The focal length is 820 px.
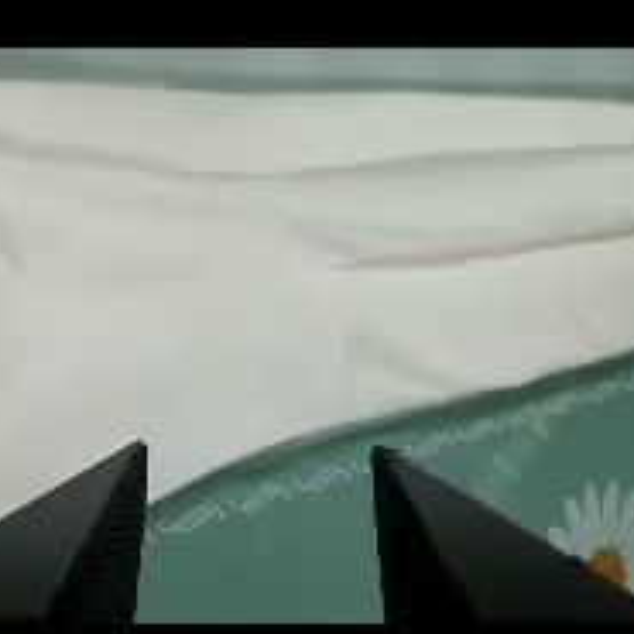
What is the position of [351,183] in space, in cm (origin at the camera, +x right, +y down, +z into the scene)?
(1.7, -6.6, 41.1)

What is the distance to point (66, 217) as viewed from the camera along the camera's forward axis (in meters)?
0.33

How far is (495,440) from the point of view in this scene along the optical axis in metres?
0.45

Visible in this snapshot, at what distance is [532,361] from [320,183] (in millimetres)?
166

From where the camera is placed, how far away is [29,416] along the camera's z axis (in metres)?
0.32

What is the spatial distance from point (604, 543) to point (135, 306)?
0.32 metres

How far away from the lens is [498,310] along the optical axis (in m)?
0.46

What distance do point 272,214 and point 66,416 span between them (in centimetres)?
13.3

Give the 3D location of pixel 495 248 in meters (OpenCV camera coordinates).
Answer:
(0.098, -0.038, 0.462)

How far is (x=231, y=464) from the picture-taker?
364mm

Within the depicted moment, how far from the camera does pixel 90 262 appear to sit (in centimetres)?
33.5

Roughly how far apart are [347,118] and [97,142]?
0.429 ft

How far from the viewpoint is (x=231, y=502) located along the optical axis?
0.36 meters

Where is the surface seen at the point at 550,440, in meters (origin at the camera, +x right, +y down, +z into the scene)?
(0.133, 0.071, 0.475)

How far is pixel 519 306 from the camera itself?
469 mm

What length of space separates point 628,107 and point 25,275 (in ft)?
1.29

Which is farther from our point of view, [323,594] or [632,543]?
[632,543]

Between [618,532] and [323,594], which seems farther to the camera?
[618,532]

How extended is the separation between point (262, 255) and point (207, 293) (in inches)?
1.32

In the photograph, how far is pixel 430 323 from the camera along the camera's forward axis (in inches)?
17.01
